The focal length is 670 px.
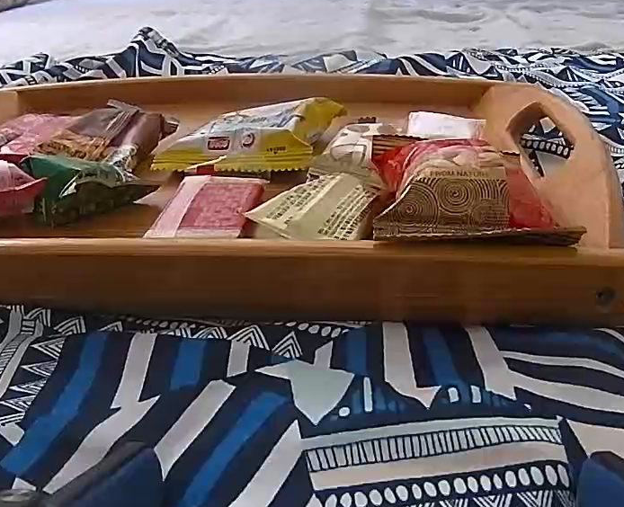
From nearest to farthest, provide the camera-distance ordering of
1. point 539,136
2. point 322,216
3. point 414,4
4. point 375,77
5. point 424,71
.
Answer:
point 322,216, point 539,136, point 375,77, point 424,71, point 414,4

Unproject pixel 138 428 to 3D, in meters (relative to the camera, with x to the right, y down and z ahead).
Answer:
(-0.046, 0.045, 0.167)

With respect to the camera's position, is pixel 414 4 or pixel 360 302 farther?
pixel 414 4

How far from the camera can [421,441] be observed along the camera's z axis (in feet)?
0.508

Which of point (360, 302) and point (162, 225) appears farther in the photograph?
point (162, 225)

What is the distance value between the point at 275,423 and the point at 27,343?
0.299ft

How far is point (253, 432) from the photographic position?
0.534 ft

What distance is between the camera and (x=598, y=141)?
0.844 feet

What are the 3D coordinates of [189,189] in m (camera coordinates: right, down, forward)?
(-0.051, -0.027, 0.273)

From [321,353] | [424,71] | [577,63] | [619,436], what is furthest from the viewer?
[577,63]

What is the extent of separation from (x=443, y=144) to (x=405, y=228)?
46mm

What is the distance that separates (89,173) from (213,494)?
0.514 feet

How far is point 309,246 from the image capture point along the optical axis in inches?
7.97

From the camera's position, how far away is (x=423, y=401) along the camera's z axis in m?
0.171

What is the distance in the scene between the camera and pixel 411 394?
0.176 m

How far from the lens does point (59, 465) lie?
154mm

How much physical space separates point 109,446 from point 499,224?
0.436 ft

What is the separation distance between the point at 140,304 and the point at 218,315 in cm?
2.6

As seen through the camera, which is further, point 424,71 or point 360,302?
point 424,71

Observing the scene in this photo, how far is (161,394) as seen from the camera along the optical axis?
7.05 inches

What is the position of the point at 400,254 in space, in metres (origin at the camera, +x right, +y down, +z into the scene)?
(0.026, 0.000, 0.200)

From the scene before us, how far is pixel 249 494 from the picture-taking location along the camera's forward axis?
143 millimetres
